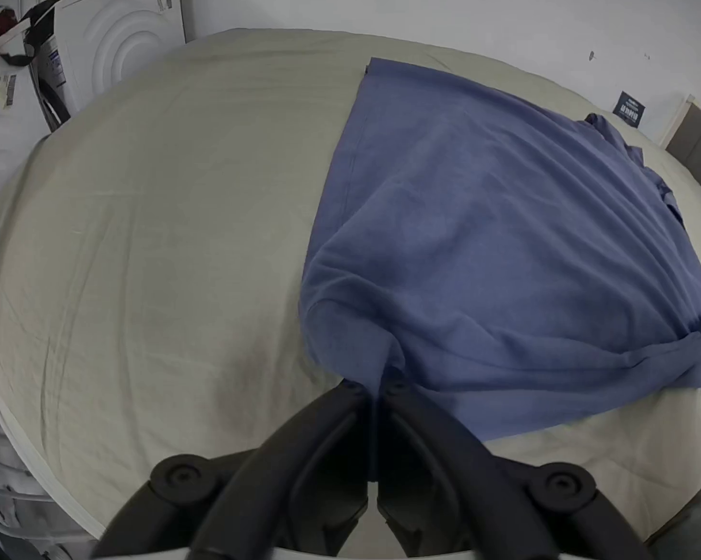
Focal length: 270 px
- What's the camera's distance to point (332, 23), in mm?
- Maybe 669 mm.
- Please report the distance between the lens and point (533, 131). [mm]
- Depth: 251 mm.
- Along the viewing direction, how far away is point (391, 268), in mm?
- Close to 149 mm.
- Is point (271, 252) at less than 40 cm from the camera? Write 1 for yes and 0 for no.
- 1
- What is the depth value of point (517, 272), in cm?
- 15.4 cm.
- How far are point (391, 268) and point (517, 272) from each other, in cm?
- Roughly 8.6 cm in a straight line.
